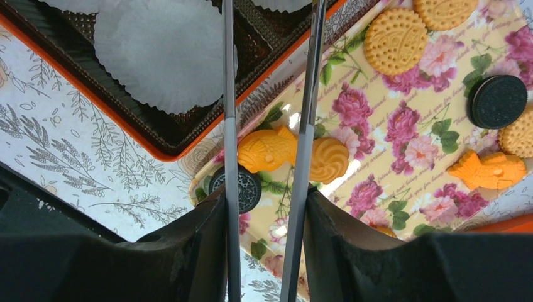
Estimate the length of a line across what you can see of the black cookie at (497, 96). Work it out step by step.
Real size ≈ 4.5 cm
Edge pixels: (497, 75), (497, 128)
Size in pixels = 128 - 75 = 53 px
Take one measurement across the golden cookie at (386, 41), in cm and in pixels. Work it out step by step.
Real size ≈ 4.8 cm
Edge pixels: (364, 41), (426, 41)
Size in pixels = 426 - 364 = 62 px
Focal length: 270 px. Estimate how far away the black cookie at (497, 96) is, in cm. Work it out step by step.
Depth = focal length × real size / size in pixels = 270 × 4.5 / 53 = 22.9 cm
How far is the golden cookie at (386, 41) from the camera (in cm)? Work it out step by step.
Depth = focal length × real size / size in pixels = 270 × 4.8 / 62 = 20.9 cm
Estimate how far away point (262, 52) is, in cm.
19.6
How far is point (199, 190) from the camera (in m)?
0.241
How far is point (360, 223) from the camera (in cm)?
8.8
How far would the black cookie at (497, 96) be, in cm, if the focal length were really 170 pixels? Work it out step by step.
Depth = focal length × real size / size in pixels = 170 × 4.5 / 53 = 14.4 cm
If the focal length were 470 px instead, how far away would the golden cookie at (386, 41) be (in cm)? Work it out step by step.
Depth = focal length × real size / size in pixels = 470 × 4.8 / 62 = 36.4 cm
